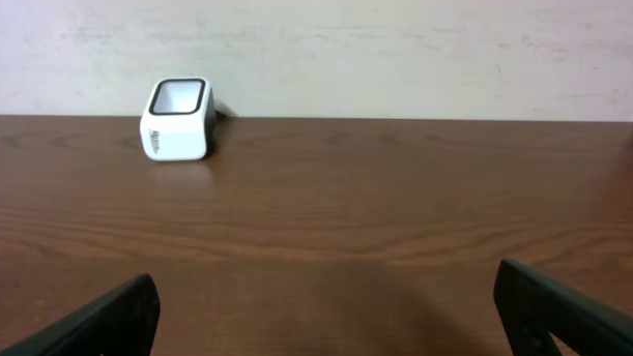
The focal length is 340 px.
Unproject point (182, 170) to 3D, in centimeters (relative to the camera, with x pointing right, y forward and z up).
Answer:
(-18.3, 45.9, 1.1)

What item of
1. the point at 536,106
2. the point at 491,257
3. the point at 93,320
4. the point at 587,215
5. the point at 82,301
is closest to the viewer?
the point at 93,320

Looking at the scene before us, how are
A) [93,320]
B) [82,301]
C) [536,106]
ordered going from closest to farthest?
1. [93,320]
2. [82,301]
3. [536,106]

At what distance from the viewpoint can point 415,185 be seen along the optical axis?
42.5cm

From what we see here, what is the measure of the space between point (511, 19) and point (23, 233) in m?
0.69

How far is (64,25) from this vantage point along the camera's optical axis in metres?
0.54

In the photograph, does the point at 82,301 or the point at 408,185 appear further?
the point at 408,185

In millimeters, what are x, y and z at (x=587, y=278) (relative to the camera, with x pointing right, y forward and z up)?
(246, 303, -92)

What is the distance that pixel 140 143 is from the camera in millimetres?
527

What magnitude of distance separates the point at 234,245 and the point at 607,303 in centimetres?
33.4

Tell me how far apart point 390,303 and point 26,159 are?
0.54 meters

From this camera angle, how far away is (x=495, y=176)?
444 mm

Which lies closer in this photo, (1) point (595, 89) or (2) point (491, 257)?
(2) point (491, 257)

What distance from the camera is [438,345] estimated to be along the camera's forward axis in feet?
0.82

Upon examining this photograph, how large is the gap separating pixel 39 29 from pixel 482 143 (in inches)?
29.00

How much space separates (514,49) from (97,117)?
724mm

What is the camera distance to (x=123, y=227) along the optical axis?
0.36 m

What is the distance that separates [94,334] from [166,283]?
25.4 cm

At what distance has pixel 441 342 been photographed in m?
0.25

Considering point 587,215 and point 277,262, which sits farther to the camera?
point 587,215

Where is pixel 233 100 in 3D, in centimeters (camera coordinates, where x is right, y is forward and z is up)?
(-14.6, 59.3, 13.6)

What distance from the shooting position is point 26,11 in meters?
0.53

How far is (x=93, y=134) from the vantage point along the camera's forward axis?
1.820 feet
